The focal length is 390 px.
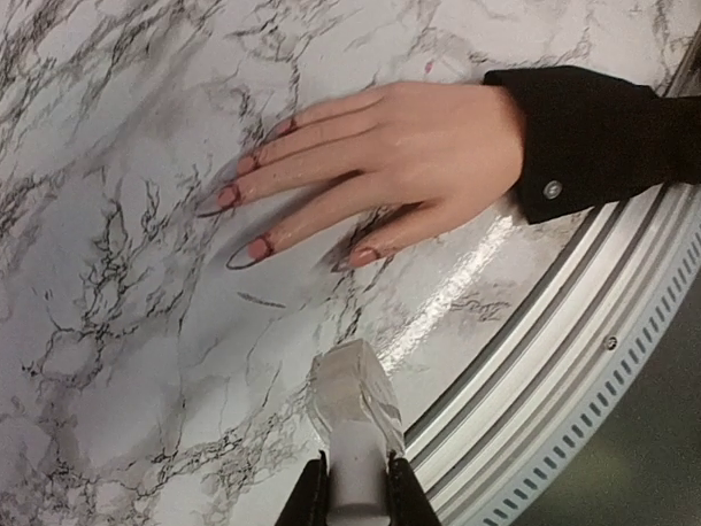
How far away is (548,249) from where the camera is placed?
0.23m

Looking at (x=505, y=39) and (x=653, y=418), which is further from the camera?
(x=653, y=418)

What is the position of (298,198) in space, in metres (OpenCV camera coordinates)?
(-0.029, -0.037, 0.216)

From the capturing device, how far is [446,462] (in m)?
0.23

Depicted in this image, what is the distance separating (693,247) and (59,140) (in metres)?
0.50

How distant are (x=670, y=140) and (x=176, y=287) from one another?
0.35 metres

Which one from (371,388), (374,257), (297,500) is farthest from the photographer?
(374,257)

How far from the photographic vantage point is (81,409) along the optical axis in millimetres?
211

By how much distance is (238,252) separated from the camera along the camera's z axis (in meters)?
0.22

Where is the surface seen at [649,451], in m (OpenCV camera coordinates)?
(0.277, 0.173, 0.255)

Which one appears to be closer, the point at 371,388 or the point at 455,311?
the point at 371,388

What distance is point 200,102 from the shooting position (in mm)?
210

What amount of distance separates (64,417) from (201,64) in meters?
0.26

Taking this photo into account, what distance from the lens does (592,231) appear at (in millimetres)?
236

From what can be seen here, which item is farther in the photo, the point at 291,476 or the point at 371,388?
the point at 291,476

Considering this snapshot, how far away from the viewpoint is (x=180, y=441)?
0.714 feet

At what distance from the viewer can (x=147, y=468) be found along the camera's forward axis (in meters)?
0.22

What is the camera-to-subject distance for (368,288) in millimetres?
223

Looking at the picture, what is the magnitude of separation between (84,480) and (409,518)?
0.28m

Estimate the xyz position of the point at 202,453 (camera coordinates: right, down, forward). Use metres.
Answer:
(-0.096, 0.123, 0.219)

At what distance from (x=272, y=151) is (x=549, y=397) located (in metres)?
0.24

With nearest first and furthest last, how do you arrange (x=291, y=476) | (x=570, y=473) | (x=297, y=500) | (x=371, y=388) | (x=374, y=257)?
(x=297, y=500)
(x=371, y=388)
(x=374, y=257)
(x=291, y=476)
(x=570, y=473)

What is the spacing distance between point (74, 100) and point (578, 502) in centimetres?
49.8
